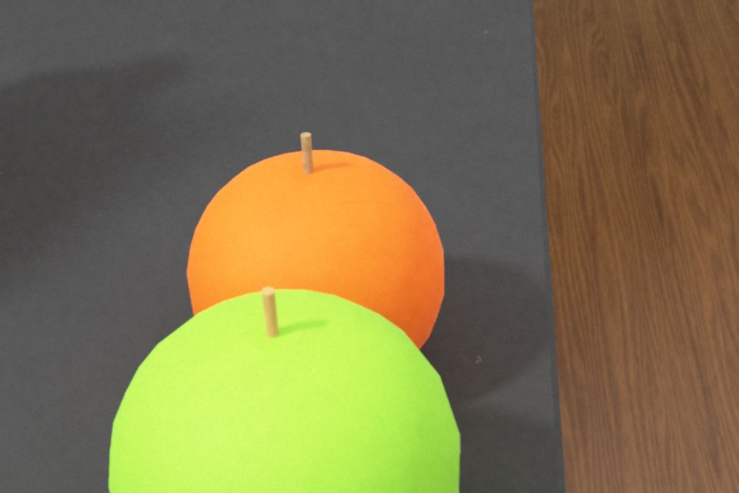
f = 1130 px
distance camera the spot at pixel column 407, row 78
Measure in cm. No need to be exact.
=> 45
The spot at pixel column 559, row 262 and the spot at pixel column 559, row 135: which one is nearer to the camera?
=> spot at pixel column 559, row 262
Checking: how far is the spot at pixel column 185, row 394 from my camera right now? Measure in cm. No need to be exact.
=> 21
